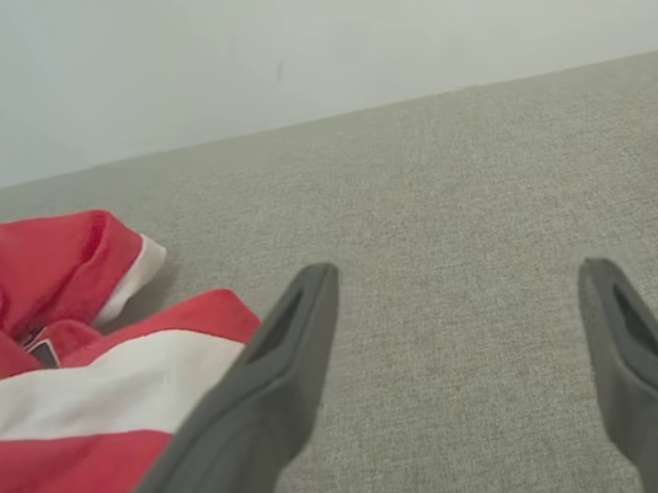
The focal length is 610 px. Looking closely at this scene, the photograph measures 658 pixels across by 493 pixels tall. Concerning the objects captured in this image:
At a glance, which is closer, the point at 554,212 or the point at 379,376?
the point at 379,376

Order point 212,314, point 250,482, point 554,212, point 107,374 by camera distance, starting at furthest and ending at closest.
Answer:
point 554,212 → point 212,314 → point 107,374 → point 250,482

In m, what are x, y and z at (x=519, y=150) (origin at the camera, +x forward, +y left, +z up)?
(0.325, -0.106, 0.055)

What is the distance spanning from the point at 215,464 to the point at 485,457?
0.436ft

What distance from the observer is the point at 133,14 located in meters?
0.637

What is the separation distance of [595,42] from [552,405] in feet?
1.669

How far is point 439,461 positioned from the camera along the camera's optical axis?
18.9 cm

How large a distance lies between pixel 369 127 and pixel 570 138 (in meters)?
0.149

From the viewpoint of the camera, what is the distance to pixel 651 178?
0.874 ft

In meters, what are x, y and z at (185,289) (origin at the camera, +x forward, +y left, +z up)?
(0.304, 0.064, -0.020)

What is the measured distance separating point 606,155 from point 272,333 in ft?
0.844

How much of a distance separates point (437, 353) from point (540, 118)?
0.202 meters

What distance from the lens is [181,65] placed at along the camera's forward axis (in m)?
0.656

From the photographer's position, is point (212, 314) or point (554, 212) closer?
point (212, 314)

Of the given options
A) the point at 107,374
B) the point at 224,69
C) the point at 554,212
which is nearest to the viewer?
the point at 107,374

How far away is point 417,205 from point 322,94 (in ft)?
1.230

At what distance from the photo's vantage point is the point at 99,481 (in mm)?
189

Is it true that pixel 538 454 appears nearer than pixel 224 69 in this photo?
Yes

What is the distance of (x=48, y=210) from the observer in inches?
17.34

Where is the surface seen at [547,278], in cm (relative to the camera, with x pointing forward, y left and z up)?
(23.3, -8.8, -1.3)

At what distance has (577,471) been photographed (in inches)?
6.69

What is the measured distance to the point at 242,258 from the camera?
311mm

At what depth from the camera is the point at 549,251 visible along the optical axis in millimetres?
246
